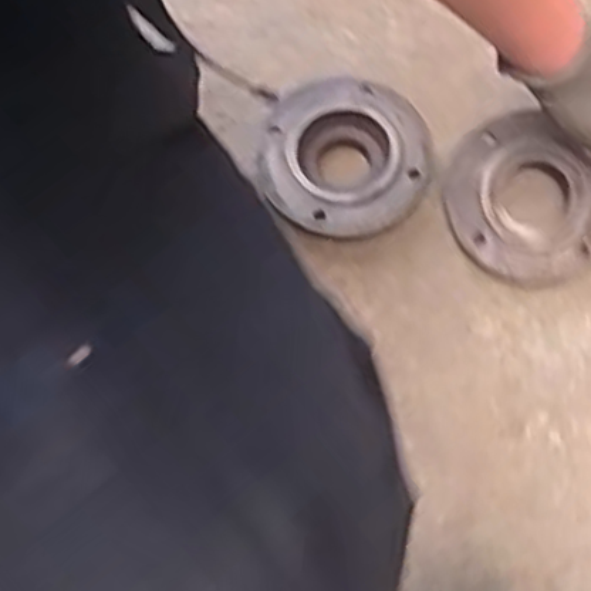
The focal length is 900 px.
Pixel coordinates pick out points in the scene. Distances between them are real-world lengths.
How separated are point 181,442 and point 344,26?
2.186ft

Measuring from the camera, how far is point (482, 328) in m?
0.762

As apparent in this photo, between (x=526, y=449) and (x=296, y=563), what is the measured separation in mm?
480

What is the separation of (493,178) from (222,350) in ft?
1.668

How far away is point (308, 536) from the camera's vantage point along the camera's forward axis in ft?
0.968

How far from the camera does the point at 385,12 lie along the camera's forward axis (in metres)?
0.873

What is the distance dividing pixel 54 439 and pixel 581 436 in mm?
537

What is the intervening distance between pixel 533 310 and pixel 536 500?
0.536 ft

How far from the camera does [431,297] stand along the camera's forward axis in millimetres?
774

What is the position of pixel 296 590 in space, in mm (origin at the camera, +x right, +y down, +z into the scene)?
(1, 94, 284)

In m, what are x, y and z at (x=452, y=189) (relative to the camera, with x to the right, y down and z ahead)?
(0.140, -0.093, 0.789)

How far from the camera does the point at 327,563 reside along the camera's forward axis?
29.6 cm

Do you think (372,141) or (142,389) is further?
(372,141)

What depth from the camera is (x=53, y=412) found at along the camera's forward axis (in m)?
0.299

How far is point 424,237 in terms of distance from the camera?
0.789m

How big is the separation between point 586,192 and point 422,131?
153mm

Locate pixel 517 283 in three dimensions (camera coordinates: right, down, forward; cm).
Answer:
(19.2, -1.0, 75.9)

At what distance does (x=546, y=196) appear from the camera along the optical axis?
0.784m

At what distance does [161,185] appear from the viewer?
13.97 inches
